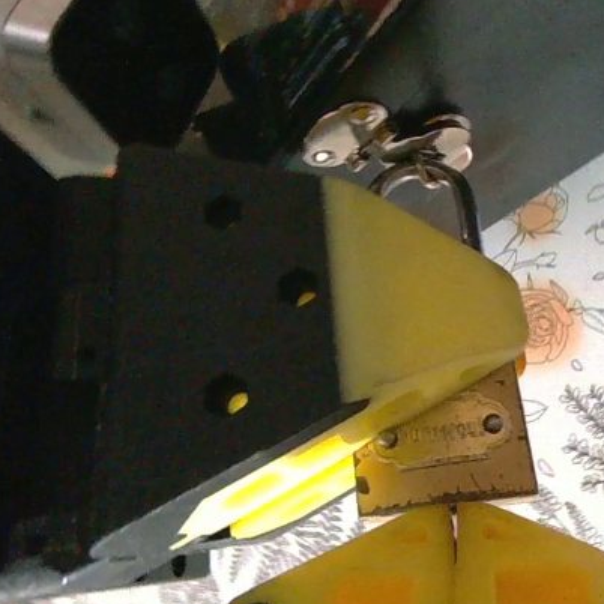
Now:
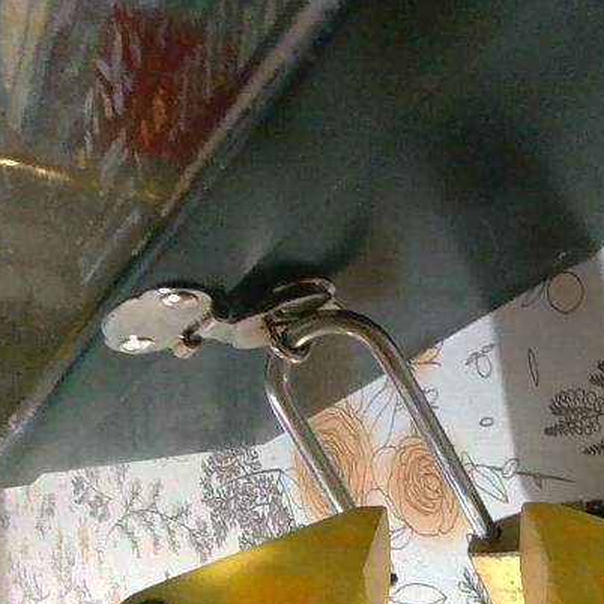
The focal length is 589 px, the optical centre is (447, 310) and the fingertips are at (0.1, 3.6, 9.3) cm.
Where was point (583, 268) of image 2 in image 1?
out of view
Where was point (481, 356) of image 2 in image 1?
[600, 228]
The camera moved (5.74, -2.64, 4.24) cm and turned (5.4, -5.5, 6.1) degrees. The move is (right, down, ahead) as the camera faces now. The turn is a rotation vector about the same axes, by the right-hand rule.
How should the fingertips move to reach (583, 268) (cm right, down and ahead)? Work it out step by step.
In image 1: out of view, so can't triangulate
Depth by eye ≈ 12.7 cm
Right of the camera = (x − centre x) × depth / focal length = (583 − 447) × 12.7 / 589 = 2.9 cm
Down from the camera = (y − centre y) × depth / focal length = (268 − 310) × 12.7 / 589 = -0.9 cm
Offset = (right, down, depth) − fingertips = (2.9, -0.9, 12.7) − (0.1, 3.6, 9.3) = (2.8, -4.5, 3.4) cm
Would the fingertips close on that exact spot? no
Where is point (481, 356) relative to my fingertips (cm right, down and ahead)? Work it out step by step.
In image 1: (600, 228)
Lens distortion: small
Corrected for the turn = (600, 228) rotated by (-5.4, 5.5, -6.1) degrees = (653, 263)
Shift in x = 653 − 481 = 172 px
Pixels from centre = 653 − 447 = 206 px
Depth = (focal length × move right − pixels from centre × move ahead) / shift = (589 × 5.74 − 206 × 4.24) / 172 = (3380.86 − 873.44) / 172 = 2507.42 / 172 = 14.6 cm
Right of the camera = (x − centre x) × depth / focal length = (481 − 447) × 14.6 / 589 = 0.8 cm
Down from the camera = (y − centre y) × depth / focal length = (356 − 310) × 14.6 / 589 = 1.1 cm
Offset = (right, down, depth) − fingertips = (0.8, 1.1, 14.6) − (0.1, 3.6, 9.3) = (0.7, -2.5, 5.3) cm
Would the fingertips close on that exact spot? no
